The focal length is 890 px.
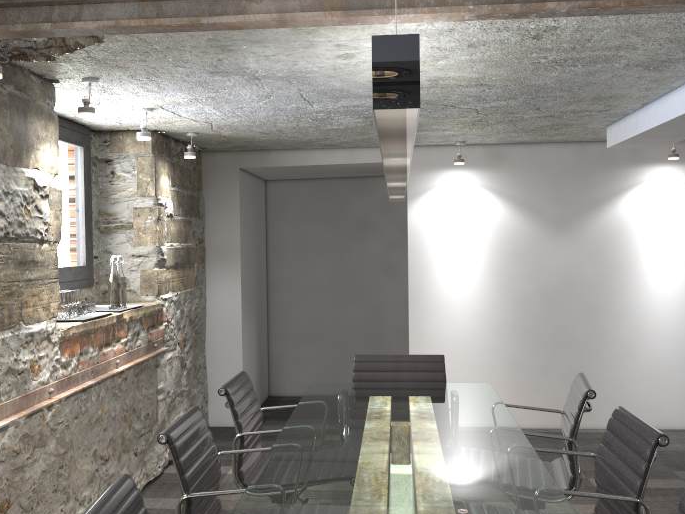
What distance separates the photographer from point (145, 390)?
17.0ft

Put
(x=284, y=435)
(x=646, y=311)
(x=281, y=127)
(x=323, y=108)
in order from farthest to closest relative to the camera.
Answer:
1. (x=646, y=311)
2. (x=281, y=127)
3. (x=323, y=108)
4. (x=284, y=435)

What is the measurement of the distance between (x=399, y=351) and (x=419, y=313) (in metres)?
1.45

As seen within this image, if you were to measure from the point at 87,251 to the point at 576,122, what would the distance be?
310 centimetres

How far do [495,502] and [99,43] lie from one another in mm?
2057

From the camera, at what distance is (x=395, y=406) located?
3.87m

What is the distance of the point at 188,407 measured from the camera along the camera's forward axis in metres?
6.22

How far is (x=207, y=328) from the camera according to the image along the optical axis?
688 centimetres

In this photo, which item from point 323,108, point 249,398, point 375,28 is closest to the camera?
point 375,28

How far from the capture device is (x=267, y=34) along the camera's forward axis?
307 cm

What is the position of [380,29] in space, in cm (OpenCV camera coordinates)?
(13, -78, 304)

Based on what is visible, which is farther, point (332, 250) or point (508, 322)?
point (332, 250)

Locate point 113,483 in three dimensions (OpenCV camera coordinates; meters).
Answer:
(-0.57, 0.56, 2.18)

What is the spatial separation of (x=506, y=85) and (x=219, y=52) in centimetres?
151

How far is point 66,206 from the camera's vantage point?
5.03 meters

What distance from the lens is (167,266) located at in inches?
225

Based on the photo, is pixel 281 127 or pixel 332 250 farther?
pixel 332 250

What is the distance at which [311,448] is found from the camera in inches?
121

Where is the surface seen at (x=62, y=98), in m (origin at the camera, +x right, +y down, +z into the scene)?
(-1.37, -0.77, 4.30)

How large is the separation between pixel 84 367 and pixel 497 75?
2.32 m

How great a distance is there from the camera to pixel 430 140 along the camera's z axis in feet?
21.0

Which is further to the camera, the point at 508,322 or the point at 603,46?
the point at 508,322

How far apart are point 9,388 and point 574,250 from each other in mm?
4545
